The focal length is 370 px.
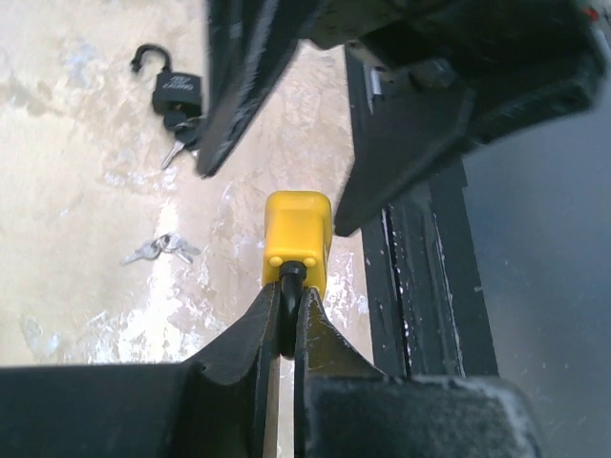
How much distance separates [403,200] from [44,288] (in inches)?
15.95

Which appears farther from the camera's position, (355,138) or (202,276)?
(355,138)

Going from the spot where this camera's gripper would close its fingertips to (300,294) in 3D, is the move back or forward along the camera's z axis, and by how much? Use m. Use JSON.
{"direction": "back", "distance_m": 0.021}

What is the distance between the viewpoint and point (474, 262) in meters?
0.47

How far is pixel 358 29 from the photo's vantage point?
0.506 ft

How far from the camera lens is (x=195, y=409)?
0.104ft

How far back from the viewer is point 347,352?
0.268 feet

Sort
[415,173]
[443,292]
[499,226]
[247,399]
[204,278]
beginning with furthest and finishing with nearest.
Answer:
[499,226] → [443,292] → [204,278] → [415,173] → [247,399]

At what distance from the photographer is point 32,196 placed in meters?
0.37

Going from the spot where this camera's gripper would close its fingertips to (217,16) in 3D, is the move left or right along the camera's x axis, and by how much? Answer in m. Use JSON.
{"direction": "left", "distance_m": 0.029}

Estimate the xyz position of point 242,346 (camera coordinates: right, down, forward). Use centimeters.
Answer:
(-1.5, 2.6, 8.4)

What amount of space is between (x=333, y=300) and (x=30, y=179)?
0.34 meters

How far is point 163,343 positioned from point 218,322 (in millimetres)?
53

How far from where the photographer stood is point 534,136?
1.935 ft

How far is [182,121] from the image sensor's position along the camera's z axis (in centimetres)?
42.1

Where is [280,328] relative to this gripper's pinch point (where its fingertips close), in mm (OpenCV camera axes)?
(0, 1, -52)

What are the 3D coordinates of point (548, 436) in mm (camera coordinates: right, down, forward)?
(264, 228, 411)

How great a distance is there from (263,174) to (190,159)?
3.35 inches

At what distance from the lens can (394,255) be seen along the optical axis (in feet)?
1.49

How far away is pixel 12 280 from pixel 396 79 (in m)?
0.37

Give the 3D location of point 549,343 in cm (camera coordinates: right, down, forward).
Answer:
(29.5, 13.9, 45.7)

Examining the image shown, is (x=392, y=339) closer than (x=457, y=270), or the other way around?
(x=392, y=339)

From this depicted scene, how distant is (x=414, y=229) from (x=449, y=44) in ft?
1.12

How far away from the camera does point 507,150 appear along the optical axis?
56.3 centimetres

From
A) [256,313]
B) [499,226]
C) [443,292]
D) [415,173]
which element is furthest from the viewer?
[499,226]

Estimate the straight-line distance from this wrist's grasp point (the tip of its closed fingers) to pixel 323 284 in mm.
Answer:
13

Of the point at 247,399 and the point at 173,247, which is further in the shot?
the point at 173,247
